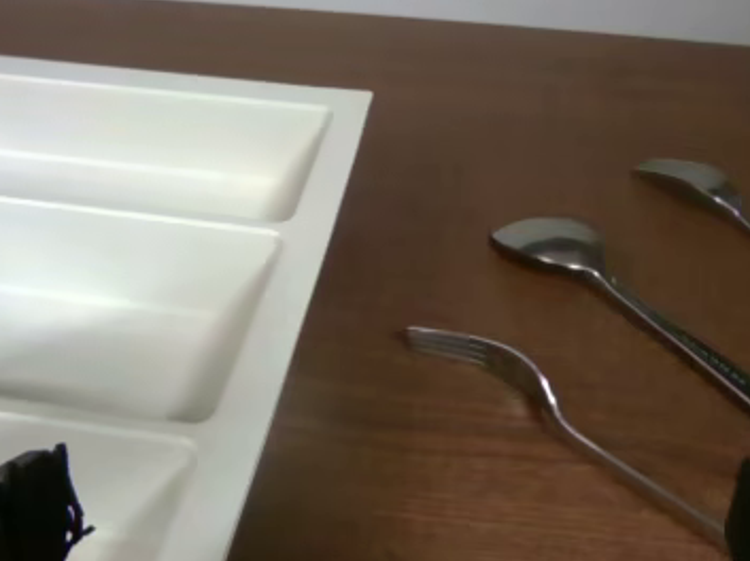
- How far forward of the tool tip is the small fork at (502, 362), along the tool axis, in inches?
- about 7.2 inches
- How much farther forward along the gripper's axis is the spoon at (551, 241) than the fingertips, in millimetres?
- about 251 millimetres
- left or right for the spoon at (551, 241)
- right
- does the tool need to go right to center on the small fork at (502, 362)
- yes
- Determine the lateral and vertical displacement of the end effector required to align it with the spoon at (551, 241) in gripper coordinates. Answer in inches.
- right: 3.1 inches / down: 3.1 inches
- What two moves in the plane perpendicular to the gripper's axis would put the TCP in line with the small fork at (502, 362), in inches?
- right: 1.8 inches / down: 4.2 inches
